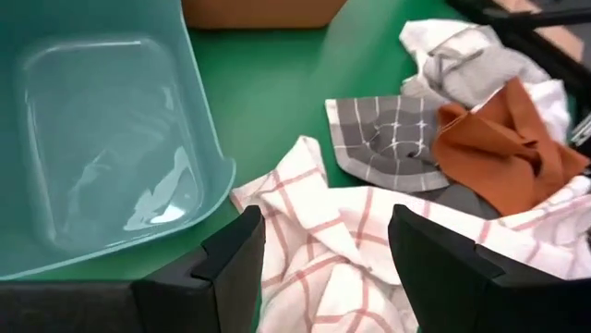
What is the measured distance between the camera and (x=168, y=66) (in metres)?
0.36

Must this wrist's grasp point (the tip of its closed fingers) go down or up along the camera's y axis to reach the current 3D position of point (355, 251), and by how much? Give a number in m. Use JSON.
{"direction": "down", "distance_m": 0.057}

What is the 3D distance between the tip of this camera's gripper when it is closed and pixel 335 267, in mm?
187

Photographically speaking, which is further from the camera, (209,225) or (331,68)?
(331,68)

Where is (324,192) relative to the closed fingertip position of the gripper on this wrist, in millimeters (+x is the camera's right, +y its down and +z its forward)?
(16, 4, 187)

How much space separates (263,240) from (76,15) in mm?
358

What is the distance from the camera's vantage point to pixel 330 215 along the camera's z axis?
28.6cm

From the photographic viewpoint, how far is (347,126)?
0.40 m

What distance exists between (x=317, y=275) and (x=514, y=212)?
0.22m

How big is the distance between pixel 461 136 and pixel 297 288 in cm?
24.5

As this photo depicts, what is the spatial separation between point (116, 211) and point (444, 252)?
311 millimetres

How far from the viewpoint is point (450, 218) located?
0.945ft

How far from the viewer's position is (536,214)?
30.0cm

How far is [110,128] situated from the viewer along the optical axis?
1.042 ft

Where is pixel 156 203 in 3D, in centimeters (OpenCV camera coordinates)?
(-14.6, 3.5, 30.6)

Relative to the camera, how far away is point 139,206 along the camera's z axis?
30.1 cm

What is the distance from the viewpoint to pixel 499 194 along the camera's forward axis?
32.3cm

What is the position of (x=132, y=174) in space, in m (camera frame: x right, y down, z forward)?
(-0.172, 0.005, 0.309)

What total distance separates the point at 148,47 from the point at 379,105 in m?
0.30

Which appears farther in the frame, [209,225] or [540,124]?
[540,124]

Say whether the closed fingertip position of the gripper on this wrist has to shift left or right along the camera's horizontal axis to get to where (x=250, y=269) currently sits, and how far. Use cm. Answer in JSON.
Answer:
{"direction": "left", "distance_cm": 2.3}

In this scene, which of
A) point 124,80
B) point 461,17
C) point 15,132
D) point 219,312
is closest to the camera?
point 219,312

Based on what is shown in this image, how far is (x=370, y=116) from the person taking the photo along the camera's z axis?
41.3cm

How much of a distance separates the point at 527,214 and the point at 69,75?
50.4cm

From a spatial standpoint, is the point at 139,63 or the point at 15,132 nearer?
the point at 15,132

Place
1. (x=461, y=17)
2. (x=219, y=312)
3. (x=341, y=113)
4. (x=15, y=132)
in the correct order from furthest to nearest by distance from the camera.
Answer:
(x=461, y=17) → (x=341, y=113) → (x=15, y=132) → (x=219, y=312)

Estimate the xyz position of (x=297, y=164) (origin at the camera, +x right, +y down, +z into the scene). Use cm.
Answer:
(-0.1, -0.6, 31.7)
